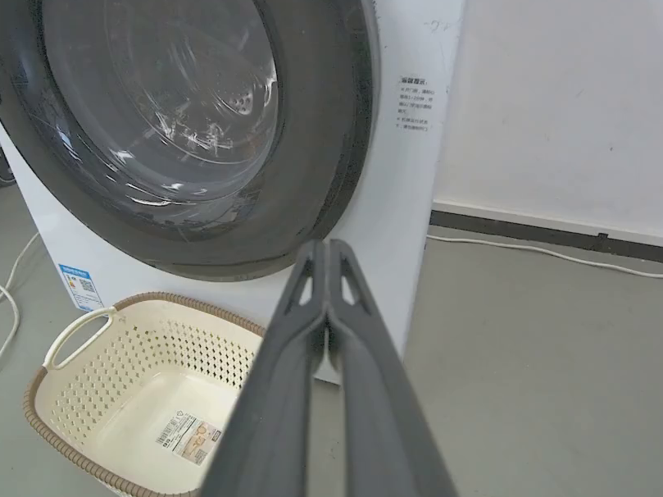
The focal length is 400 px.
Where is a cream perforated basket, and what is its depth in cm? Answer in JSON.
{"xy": [127, 405], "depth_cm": 62.9}
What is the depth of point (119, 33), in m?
0.46
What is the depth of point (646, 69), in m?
0.72
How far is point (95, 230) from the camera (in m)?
0.55
